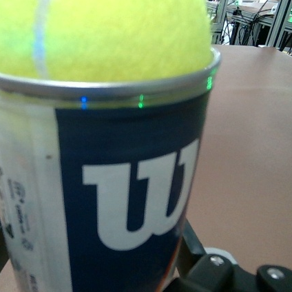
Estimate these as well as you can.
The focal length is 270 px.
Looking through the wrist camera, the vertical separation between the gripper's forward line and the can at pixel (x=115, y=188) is 5 centimeters up.
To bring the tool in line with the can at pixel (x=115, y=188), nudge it right.
